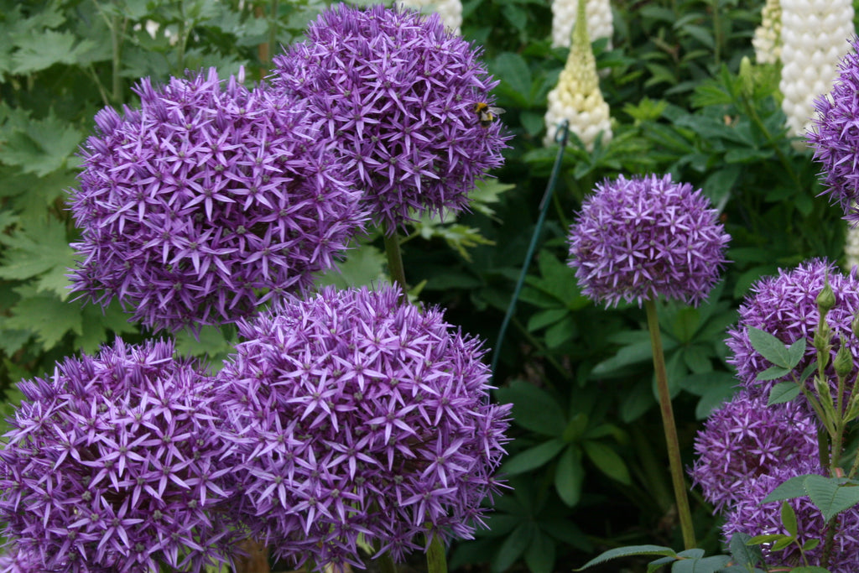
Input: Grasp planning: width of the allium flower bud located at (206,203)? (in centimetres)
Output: 13.2
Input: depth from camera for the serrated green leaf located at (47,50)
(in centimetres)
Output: 100.1
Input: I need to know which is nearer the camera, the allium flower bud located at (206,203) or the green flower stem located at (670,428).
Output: allium flower bud
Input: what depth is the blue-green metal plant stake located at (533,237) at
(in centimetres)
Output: 106.0
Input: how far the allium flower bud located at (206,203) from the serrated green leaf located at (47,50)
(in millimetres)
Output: 414
